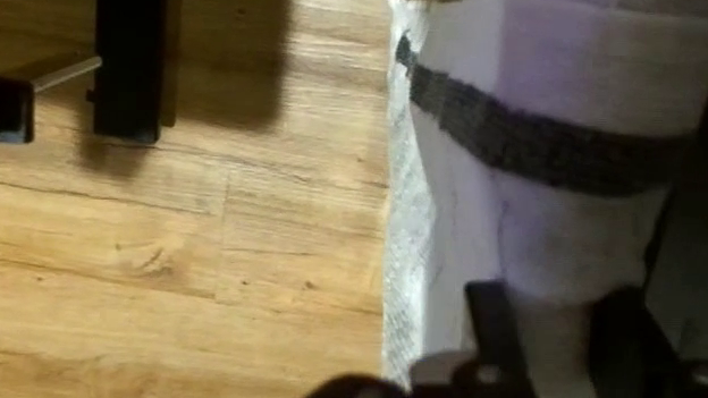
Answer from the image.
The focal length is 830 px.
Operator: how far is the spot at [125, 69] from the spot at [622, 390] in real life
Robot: Estimated: 85.9 centimetres.
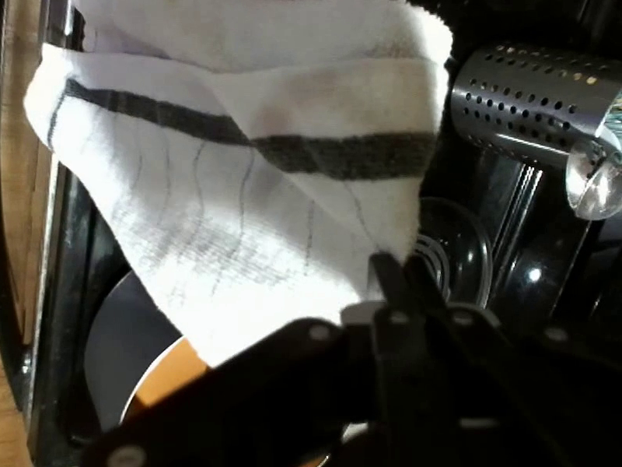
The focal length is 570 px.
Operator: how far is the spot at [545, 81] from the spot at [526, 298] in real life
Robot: Estimated: 34.4 centimetres.
